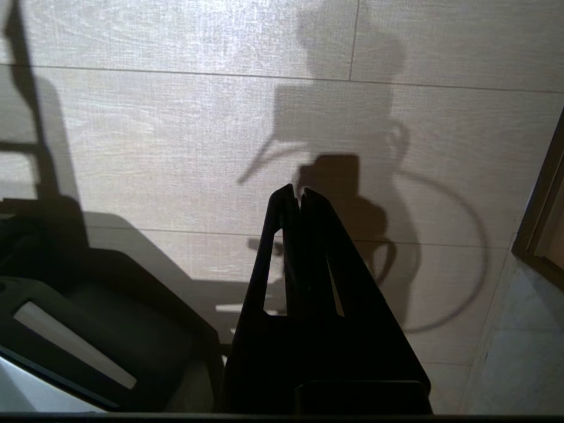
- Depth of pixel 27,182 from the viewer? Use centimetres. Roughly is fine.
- 46 centimetres.
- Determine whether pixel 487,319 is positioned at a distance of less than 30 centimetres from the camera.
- No.
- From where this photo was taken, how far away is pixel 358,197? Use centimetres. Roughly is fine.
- 48 centimetres.
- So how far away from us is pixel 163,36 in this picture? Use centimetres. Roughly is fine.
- 41 centimetres.
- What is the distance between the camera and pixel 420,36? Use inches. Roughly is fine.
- 16 inches.
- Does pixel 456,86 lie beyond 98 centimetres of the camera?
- No.
